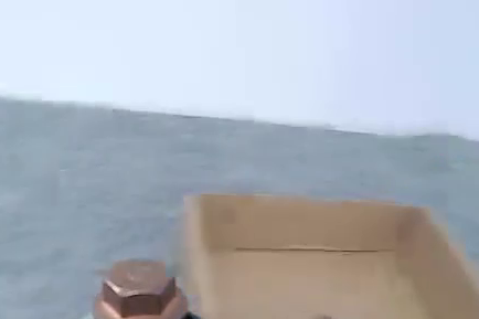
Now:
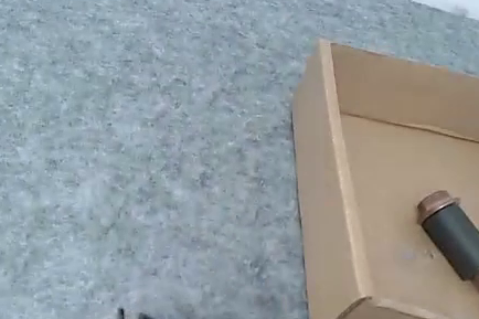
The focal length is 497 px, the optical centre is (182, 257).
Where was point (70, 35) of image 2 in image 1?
out of view
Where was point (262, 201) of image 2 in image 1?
out of view
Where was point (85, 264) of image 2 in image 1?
out of view
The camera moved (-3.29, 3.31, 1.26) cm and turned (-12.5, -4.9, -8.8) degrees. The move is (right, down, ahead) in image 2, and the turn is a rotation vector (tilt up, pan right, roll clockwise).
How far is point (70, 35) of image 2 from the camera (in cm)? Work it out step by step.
In image 1: out of view, so can't triangulate
Depth by eye ~ 28.5 cm
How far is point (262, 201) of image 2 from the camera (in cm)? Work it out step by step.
In image 1: out of view, so can't triangulate
Depth by eye ~ 25.0 cm
